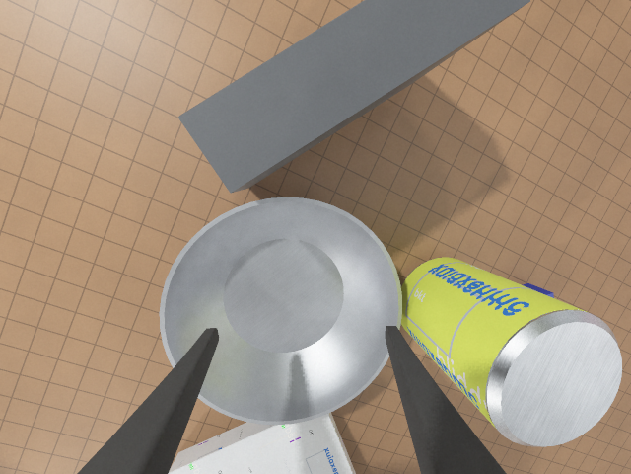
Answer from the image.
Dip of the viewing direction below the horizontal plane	76 degrees
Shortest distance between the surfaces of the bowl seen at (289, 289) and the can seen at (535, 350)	1.3 centimeters
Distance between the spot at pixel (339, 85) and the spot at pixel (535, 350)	14.3 centimeters
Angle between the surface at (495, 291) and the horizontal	90 degrees
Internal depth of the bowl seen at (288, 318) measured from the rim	3.6 centimeters
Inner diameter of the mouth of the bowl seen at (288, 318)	14.8 centimeters
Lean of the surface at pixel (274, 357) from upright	49 degrees
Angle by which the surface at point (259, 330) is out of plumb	90 degrees
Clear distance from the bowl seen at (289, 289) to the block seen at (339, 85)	0.8 centimeters
